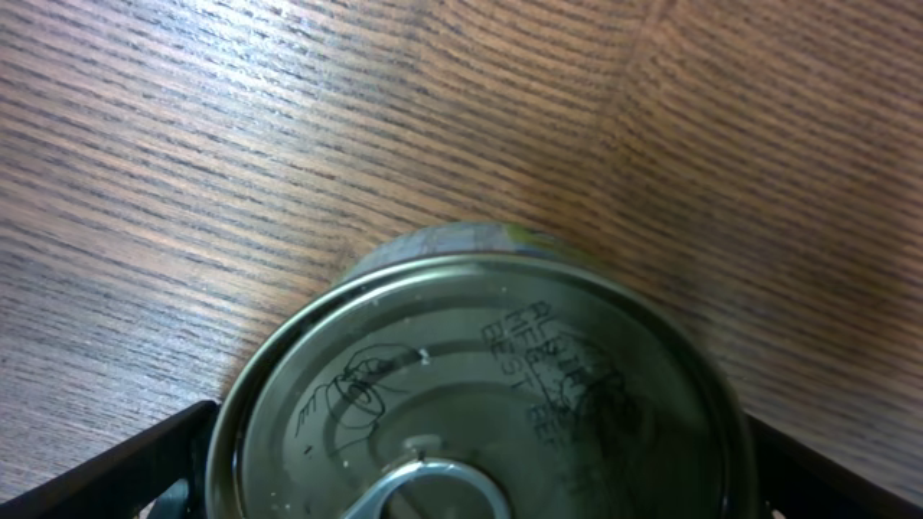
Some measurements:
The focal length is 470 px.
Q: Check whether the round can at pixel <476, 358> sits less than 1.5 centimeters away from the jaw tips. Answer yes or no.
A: no
